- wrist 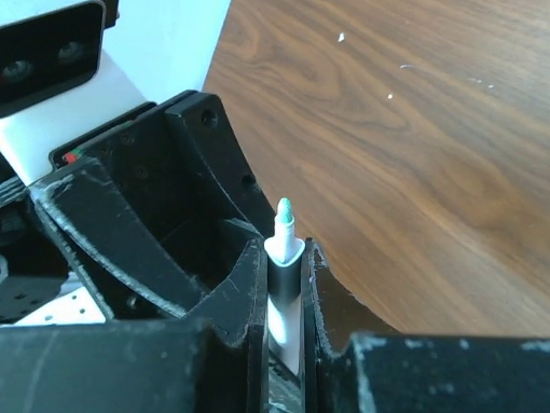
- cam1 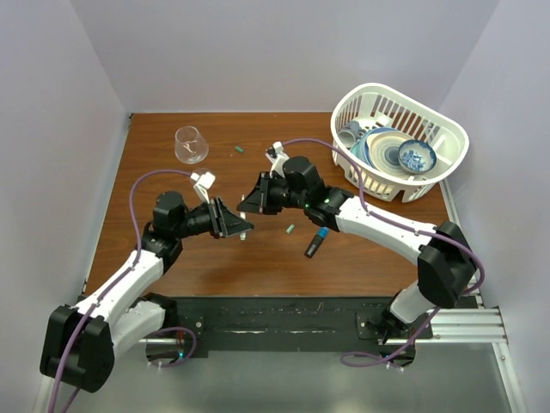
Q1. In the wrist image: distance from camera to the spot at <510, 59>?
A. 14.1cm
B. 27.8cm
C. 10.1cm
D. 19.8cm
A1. B

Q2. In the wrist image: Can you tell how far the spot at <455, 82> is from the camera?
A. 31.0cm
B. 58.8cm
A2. A

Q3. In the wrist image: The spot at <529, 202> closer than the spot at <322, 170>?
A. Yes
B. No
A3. A

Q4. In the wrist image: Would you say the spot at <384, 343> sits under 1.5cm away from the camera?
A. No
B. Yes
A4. A

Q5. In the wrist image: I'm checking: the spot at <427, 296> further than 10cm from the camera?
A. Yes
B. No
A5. A

